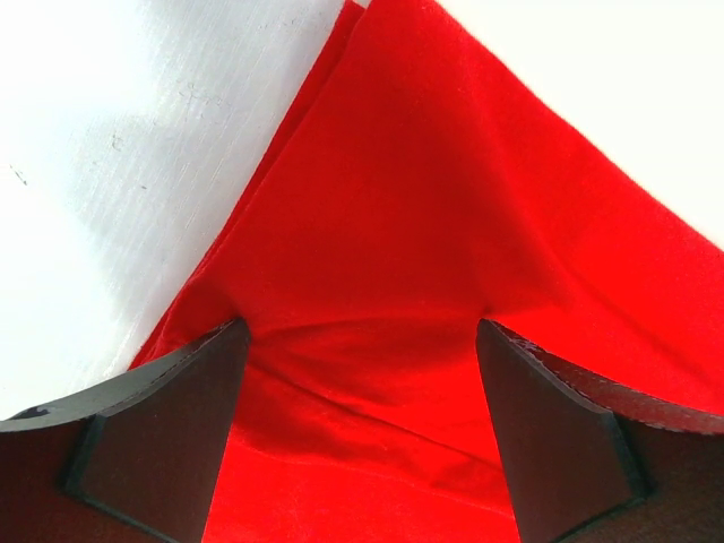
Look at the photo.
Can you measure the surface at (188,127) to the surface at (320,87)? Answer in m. 0.04 m
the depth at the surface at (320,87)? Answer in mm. 126 mm
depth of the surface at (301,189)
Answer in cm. 13 cm
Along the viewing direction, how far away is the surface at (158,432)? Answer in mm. 88 mm
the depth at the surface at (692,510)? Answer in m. 0.06 m
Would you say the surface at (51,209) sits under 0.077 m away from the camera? no
